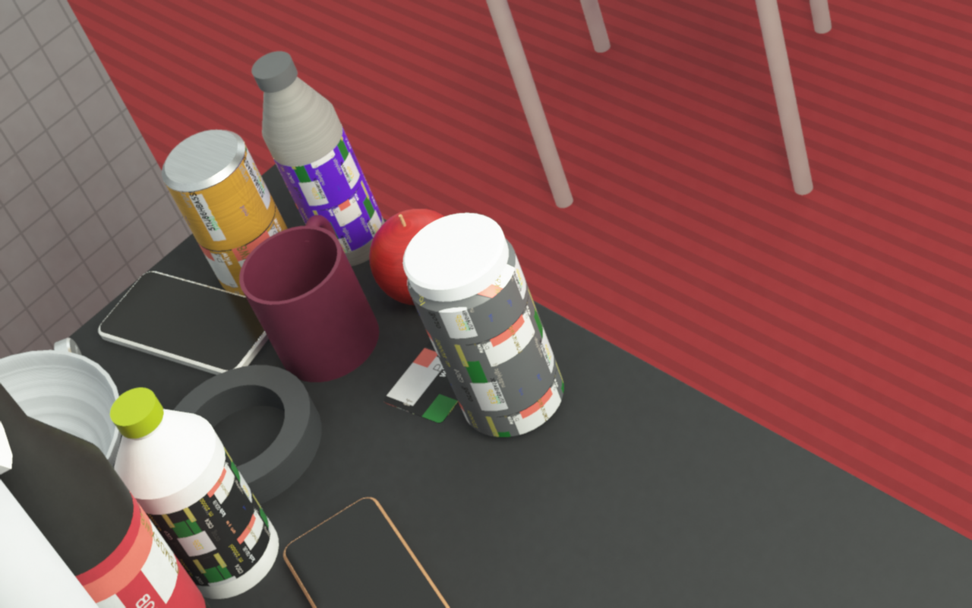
depth of the can seen at column 222, row 200
Measure in meters. 1.27
Is the separation between the mug seen at column 315, row 318 and the camera under 2.8 meters? Write 1 for yes and 0 for no. 1
depth of pixel column 349, row 132
Measure in meters. 3.02
Which is farther away in this picture, pixel column 693, row 71 or the bottle seen at column 193, row 495? pixel column 693, row 71
Please estimate how far the can seen at column 222, row 200 lies from the bottle seen at column 193, row 495. Measure in meters. 0.28
Is pixel column 200, row 568 more remote from the camera than pixel column 242, row 245? Write 1 for yes and 0 for no. 0
Calculate the distance from pixel column 693, row 71 to the mug seen at column 315, row 318. Measure in meters. 1.77
